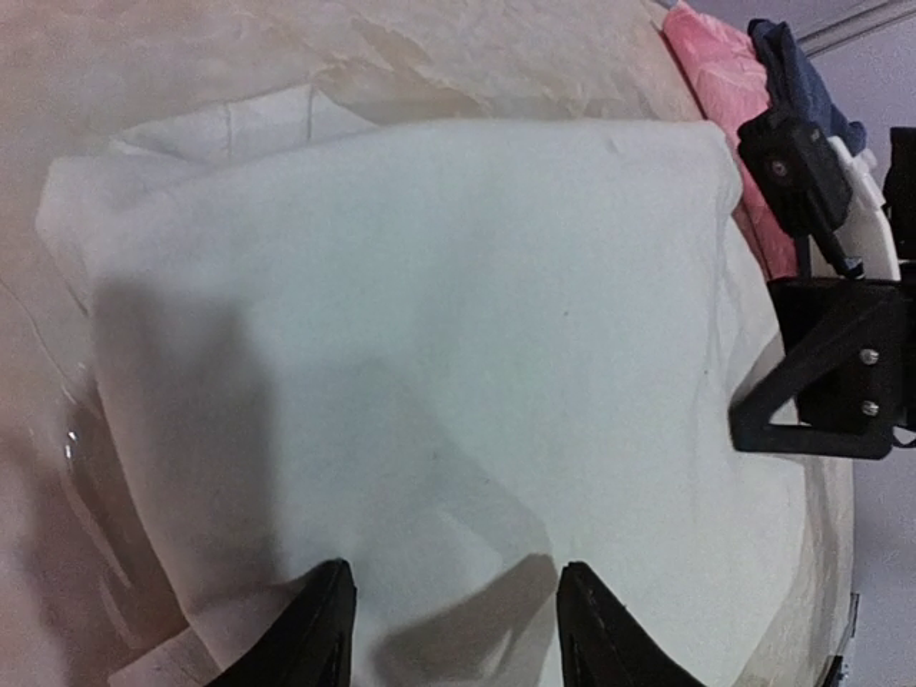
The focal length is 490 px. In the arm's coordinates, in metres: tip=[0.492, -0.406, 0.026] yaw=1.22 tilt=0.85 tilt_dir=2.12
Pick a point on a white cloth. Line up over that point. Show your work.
White cloth: at (444, 354)
Spot straight below the gripper: (432, 578)
Gap right in the image ≈ 0.000 m
Gap up in the image ≈ 0.050 m
Image right, in the arm's axes = (cos(yaw), sin(yaw)) = (cos(1.22), sin(1.22)) = (0.344, 0.939)
Image up, in the arm's axes = (-sin(yaw), cos(yaw)) = (-0.939, 0.344)
Move = gap right × image right + gap up × image up = 0.000 × (0.344, 0.939) + 0.050 × (-0.939, 0.344) = (-0.047, 0.017) m
Goal = tip + move = (0.492, -0.406) + (-0.047, 0.017) = (0.445, -0.389) m
Distance to move = √((-0.047)² + 0.017²) = 0.050 m
Lined up to begin with (within 0.02 m)? 0.050 ≥ 0.02, so no
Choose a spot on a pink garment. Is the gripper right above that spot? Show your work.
Pink garment: at (717, 56)
Spot straight below the gripper: (432, 578)
Gap right in the image ≈ 0.200 m
Gap up in the image ≈ 0.260 m
Image right, in the arm's axes = (cos(yaw), sin(yaw)) = (cos(1.22), sin(1.22)) = (0.344, 0.939)
Image up, in the arm's axes = (-sin(yaw), cos(yaw)) = (-0.939, 0.344)
Move = gap right × image right + gap up × image up = 0.200 × (0.344, 0.939) + 0.260 × (-0.939, 0.344) = (-0.175, 0.277) m
Goal = tip + move = (0.492, -0.406) + (-0.175, 0.277) = (0.317, -0.129) m
Distance to move = √((-0.175)² + 0.277²) = 0.328 m
Lined up (within 0.02 m)? 0.328 ≥ 0.02, so no
